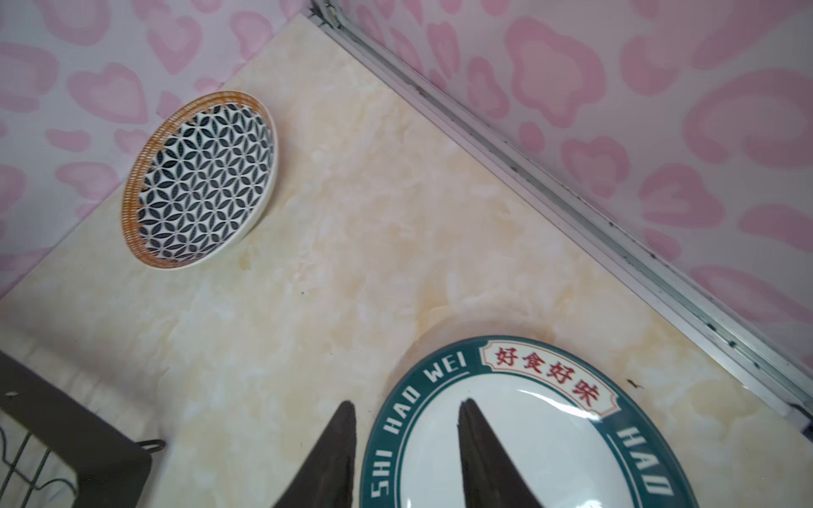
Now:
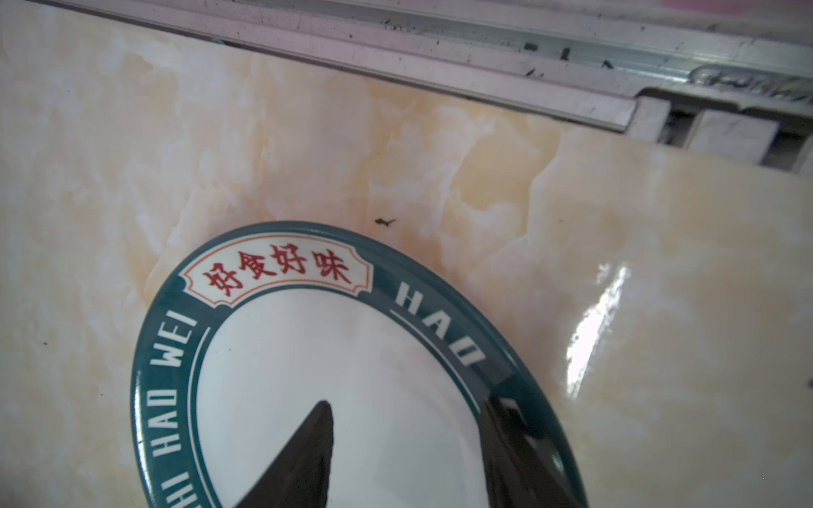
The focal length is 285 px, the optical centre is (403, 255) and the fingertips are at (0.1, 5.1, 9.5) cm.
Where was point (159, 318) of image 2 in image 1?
[450, 352]
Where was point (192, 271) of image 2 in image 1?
[497, 343]
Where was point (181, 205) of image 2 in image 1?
[487, 288]
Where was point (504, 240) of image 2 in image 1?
[708, 438]
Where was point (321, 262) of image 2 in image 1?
[580, 386]
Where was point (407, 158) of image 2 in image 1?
[662, 361]
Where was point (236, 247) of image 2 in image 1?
[535, 350]
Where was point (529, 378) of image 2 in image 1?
out of view
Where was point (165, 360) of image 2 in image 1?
[431, 374]
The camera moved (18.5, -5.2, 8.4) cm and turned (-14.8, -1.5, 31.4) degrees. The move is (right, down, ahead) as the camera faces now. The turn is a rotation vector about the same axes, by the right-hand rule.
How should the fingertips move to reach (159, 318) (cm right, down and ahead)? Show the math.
In image 1: (450, 352)
Lens distortion: small
Without the rotation = (450, 352) rotated by (14.8, 1.5, -31.4) degrees = (478, 240)
Parallax in x = 478 - 159 = 319 px
Pixels from centre = 478 - 403 = 75 px
Depth = (focal length * move right - pixels from centre * move ahead) / parallax = (285 * 18.5 - 75 * 8.4) / 319 = (5272.5 - 630) / 319 = 4642.5 / 319 = 14.6 cm
Right of the camera ~ -12.6 cm
Down from the camera ~ 3.0 cm
Offset = (right, down, depth) - fingertips = (-12.6, 3.0, 14.6) - (0.1, 5.1, 9.5) = (-12.7, -2.1, 5.1) cm
Would closing now pinch that exact spot? no
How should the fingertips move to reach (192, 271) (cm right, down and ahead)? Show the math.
In image 1: (497, 343)
Lens distortion: small
Without the rotation = (497, 343) rotated by (14.8, 1.5, -31.4) degrees = (515, 208)
Parallax in x = 515 - 192 = 323 px
Pixels from centre = 515 - 403 = 112 px
Depth = (focal length * move right - pixels from centre * move ahead) / parallax = (285 * 18.5 - 112 * 8.4) / 323 = (5272.5 - 940.8) / 323 = 4331.7 / 323 = 13.4 cm
Right of the camera = (x - centre x) * depth / focal length = (192 - 403) * 13.4 / 285 = -9.9 cm
Down from the camera = (y - centre y) * depth / focal length = (271 - 255) * 13.4 / 285 = 0.8 cm
Offset = (right, down, depth) - fingertips = (-9.9, 0.8, 13.4) - (0.1, 5.1, 9.5) = (-10.0, -4.3, 3.9) cm
Would closing now pinch that exact spot? no
